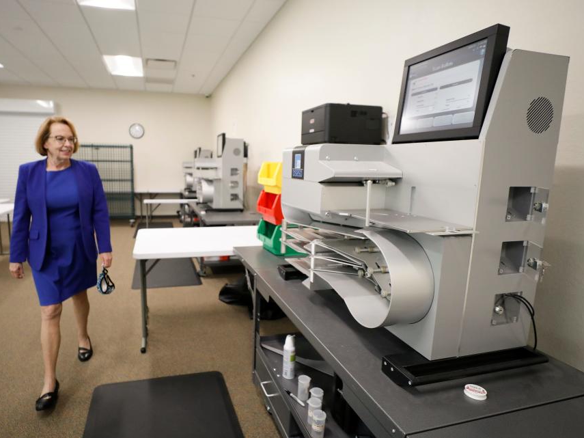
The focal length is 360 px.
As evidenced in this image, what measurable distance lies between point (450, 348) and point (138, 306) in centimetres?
302

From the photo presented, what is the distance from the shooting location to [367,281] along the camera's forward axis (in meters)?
1.33

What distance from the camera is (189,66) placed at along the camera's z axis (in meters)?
5.86

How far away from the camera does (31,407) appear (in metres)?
1.95

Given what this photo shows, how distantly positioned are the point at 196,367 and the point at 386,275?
1714 mm

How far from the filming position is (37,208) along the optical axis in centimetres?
193

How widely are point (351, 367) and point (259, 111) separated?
401cm

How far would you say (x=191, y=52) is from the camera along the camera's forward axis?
5108mm

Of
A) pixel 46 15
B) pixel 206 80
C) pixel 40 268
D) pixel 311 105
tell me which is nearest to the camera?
pixel 40 268

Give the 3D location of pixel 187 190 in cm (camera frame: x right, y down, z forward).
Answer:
(-214, -58, 737)

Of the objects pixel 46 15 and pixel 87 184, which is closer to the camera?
pixel 87 184

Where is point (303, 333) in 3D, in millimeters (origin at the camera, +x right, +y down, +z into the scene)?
(42, 430, 1365)

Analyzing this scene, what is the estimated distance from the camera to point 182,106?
8.33 metres

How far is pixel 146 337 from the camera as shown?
2.61m

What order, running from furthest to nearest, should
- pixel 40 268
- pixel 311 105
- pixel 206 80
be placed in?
pixel 206 80, pixel 311 105, pixel 40 268

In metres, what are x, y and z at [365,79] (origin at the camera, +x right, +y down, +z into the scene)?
(0.47, -0.90, 2.38)

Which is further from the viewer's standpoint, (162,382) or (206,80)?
(206,80)

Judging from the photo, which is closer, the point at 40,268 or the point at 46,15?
the point at 40,268

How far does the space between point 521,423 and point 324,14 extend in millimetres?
2937

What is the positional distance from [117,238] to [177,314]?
3.84m

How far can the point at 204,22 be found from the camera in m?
4.05

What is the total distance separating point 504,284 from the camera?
110 centimetres

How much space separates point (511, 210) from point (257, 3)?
3.45 metres
